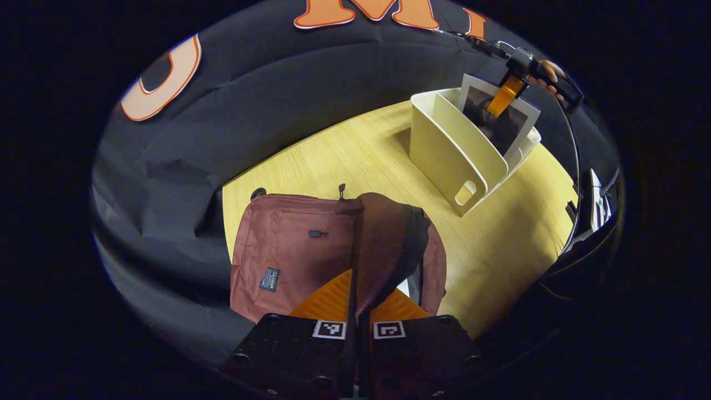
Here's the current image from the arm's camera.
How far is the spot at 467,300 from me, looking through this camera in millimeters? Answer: 264 mm
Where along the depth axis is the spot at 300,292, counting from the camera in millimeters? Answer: 269 mm
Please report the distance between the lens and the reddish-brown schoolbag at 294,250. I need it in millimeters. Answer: 308 mm
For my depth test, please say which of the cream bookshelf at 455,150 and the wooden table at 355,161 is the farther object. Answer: The wooden table
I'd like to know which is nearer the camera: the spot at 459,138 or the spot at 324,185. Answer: The spot at 459,138
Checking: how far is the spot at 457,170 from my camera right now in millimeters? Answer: 279 mm
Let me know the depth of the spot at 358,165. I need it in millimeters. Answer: 445 mm
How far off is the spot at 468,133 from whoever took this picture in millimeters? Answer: 284 mm
